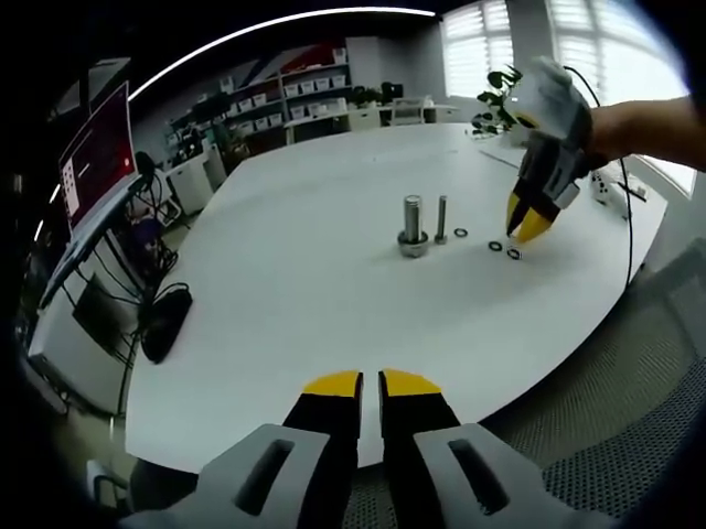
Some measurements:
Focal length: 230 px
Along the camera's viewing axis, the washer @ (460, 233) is 29.4 cm out.
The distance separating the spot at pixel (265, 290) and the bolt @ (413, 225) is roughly 18.8 cm.
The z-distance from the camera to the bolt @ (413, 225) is 25.2 cm.
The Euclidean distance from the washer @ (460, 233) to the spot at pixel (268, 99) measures 541.4 cm.
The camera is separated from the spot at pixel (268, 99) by 370.1 cm.
